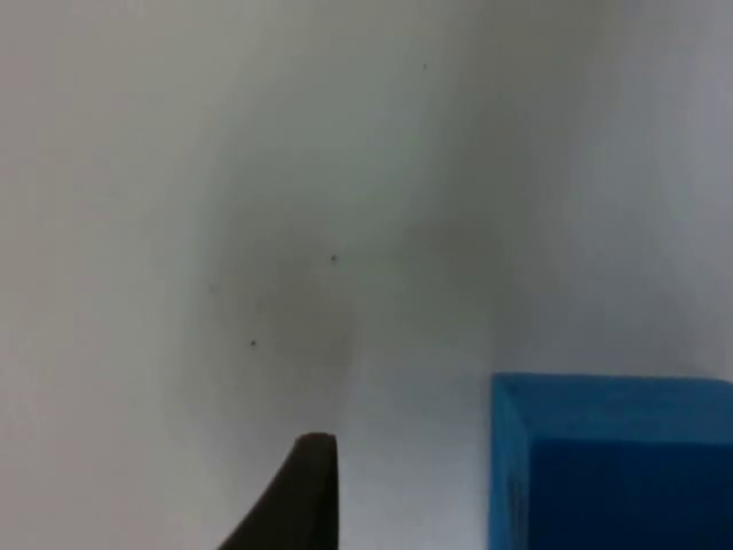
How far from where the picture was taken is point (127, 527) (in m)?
0.167

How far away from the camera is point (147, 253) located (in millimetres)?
163

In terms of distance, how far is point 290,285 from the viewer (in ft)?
0.533

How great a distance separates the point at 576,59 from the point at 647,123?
0.84 inches

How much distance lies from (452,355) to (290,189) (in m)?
0.054

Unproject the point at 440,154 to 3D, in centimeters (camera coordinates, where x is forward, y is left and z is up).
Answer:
(15.9, -1.7, 3.2)

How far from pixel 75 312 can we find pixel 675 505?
13.2 centimetres

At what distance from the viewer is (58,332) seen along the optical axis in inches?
6.51

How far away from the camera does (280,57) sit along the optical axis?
0.160 m

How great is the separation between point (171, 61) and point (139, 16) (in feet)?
0.041

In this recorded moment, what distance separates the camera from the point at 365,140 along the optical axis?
0.160m

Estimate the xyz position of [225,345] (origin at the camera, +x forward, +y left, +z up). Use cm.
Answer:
(16.4, 3.3, -1.2)

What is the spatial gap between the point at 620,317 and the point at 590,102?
49 mm

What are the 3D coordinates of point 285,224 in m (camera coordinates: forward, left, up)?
(0.162, 0.018, 0.016)

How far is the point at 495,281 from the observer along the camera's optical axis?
0.525ft

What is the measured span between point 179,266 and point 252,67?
1.92 inches

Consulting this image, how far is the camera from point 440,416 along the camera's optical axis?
16.2 centimetres

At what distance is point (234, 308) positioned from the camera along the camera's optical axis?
163mm
